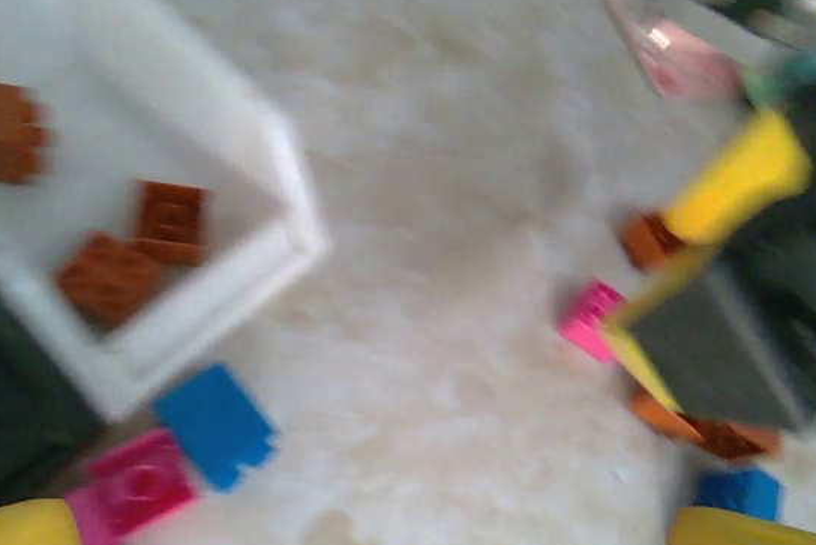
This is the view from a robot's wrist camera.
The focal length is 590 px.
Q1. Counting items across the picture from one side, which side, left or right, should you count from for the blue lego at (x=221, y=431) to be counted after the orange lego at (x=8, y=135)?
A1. Left

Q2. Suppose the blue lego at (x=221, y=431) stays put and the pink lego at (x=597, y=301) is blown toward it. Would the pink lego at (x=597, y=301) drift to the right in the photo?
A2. No

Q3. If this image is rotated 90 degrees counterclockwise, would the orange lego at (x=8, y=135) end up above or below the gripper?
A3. Below

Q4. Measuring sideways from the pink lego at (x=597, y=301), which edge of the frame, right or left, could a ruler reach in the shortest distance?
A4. Right

